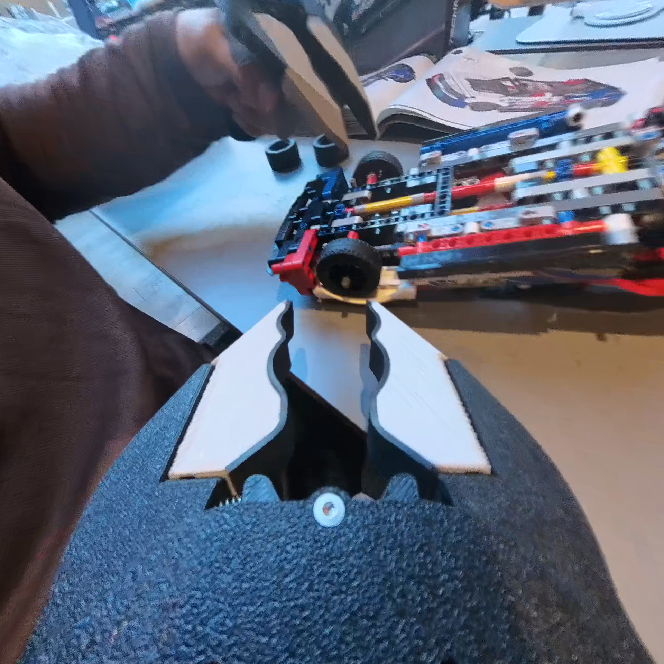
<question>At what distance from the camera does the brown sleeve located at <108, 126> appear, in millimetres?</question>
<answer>~282 mm</answer>
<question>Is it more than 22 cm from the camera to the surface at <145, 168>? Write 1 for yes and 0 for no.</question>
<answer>1</answer>
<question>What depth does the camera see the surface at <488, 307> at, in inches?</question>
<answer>~7.5 in</answer>
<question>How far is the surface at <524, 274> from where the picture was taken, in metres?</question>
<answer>~0.144 m</answer>
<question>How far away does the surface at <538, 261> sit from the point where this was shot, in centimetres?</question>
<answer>~12.9 cm</answer>
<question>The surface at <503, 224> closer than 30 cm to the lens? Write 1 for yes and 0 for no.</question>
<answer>1</answer>
